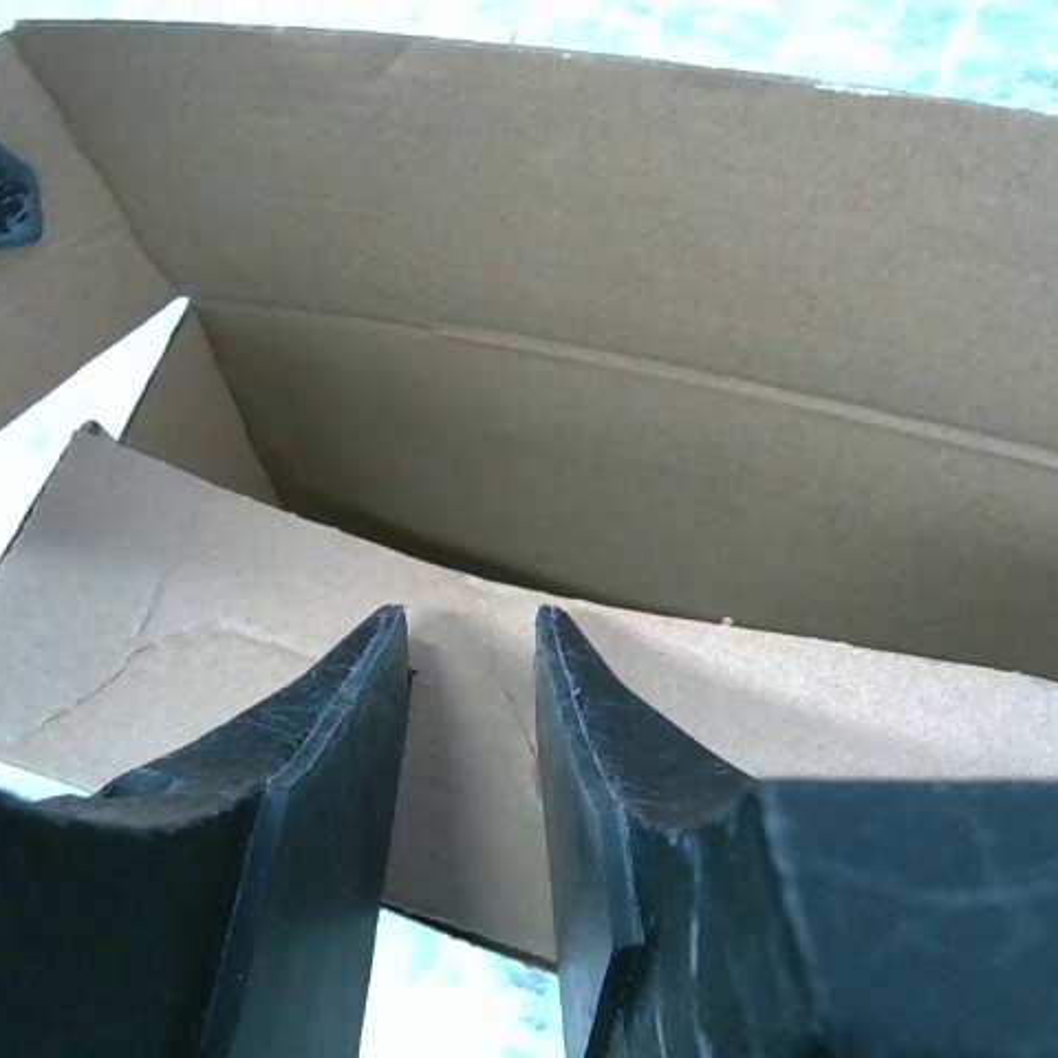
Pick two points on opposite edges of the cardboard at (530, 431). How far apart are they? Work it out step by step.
Real size ≈ 13.0 cm
Opposite edges: (510, 947), (546, 51)
Apparent size = √((546 − 510)² + (947 − 51)²) = 897 px
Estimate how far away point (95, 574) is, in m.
0.156
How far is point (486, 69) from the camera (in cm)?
11.8
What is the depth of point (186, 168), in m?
0.148
